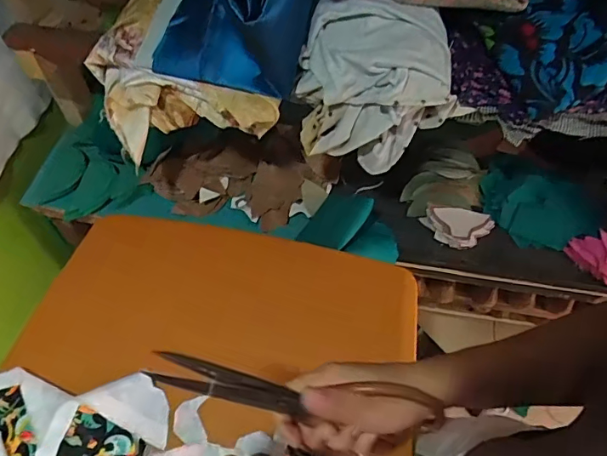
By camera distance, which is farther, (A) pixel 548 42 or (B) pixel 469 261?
(B) pixel 469 261

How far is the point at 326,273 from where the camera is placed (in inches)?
25.31

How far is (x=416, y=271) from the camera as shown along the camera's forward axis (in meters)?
0.79

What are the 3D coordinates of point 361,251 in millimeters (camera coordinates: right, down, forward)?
(93, 36, 759)

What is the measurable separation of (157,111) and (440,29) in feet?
1.25

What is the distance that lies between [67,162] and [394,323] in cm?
65.2

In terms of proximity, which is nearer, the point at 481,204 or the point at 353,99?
the point at 353,99

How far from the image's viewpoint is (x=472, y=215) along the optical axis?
0.76 m

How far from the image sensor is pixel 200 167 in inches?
33.01

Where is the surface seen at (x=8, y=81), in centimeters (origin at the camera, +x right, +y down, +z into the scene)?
(-50.4, -25.2, 81.8)

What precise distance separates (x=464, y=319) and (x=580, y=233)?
495 mm

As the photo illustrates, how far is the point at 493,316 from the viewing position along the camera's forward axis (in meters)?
1.12

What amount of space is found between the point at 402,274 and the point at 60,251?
68.1cm

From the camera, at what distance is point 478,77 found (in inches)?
22.82

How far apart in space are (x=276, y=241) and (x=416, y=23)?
0.33m

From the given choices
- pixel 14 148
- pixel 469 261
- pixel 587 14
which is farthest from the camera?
pixel 14 148

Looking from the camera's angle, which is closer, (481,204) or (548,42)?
(548,42)

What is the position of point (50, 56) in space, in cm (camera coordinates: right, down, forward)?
(-38.6, -26.3, 72.8)

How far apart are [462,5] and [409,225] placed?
349 millimetres

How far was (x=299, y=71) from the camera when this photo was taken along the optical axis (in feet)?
1.96

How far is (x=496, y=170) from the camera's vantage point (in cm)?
81.6

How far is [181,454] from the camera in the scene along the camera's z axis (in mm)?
262

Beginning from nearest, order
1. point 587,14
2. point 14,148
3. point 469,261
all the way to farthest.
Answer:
point 587,14
point 469,261
point 14,148
